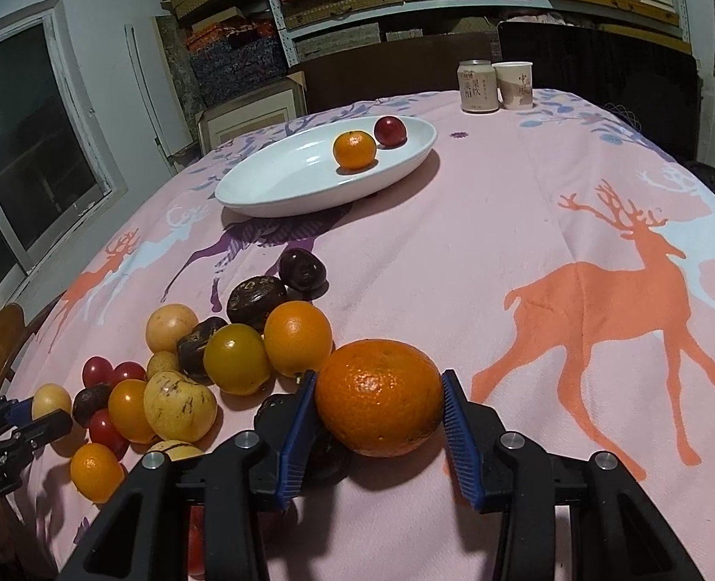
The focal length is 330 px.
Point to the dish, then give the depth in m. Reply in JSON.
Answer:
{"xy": [273, 189], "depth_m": 0.369}

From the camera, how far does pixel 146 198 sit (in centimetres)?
129.9

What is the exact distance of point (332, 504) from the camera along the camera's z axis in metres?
0.113

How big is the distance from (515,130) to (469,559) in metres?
0.457

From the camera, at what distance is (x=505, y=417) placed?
12.0 centimetres

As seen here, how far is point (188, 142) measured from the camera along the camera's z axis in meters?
1.482

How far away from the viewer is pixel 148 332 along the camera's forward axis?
0.196 m

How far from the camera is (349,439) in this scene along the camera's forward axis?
97 millimetres

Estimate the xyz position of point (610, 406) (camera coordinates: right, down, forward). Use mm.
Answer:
(112, 52, 107)

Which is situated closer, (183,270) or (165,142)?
(183,270)

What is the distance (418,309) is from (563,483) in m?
0.131

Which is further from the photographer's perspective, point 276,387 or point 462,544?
point 276,387

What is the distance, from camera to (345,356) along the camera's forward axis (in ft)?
0.355

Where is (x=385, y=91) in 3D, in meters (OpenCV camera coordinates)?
(0.107, -0.858, 1.217)

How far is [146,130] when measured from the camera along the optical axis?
1.216 metres

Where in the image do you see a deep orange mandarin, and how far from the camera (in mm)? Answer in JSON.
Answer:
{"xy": [380, 396], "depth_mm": 95}

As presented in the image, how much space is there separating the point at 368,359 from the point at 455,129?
0.418 m

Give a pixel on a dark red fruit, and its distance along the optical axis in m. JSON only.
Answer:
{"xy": [390, 130], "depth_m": 0.356}

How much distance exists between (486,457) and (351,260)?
17.9cm

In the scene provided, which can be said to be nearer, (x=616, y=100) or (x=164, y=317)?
(x=164, y=317)
